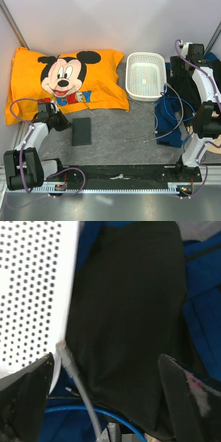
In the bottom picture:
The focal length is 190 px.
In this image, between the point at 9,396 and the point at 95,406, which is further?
the point at 95,406

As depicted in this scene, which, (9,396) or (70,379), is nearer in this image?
(9,396)

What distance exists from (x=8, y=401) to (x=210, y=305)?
0.228 metres

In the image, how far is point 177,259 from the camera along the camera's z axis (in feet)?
0.714

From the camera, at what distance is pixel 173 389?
0.385 ft

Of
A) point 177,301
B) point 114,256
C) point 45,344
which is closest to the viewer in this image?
point 177,301

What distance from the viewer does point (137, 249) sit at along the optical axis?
23.5 cm

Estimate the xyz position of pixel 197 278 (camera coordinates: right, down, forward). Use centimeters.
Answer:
(11.4, -7.0, 24.8)

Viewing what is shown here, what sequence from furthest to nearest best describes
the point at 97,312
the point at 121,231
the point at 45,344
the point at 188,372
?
the point at 45,344
the point at 121,231
the point at 97,312
the point at 188,372

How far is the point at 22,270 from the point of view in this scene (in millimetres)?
303

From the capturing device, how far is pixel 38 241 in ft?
1.004

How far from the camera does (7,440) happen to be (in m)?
0.079

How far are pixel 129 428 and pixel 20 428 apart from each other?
211 mm

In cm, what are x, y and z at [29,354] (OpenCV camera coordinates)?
(-13.5, 3.8, 31.3)

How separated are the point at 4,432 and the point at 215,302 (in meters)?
0.237

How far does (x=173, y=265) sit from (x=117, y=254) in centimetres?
7.6

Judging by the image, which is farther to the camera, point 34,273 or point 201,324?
point 34,273

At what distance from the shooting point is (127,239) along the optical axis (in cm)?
26.0

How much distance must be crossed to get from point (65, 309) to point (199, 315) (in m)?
0.163

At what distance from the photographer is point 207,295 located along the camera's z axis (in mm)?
233

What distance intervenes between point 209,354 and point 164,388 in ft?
0.377

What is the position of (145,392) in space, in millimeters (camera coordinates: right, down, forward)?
(35, 61, 188)

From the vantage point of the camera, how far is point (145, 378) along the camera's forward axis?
0.617ft
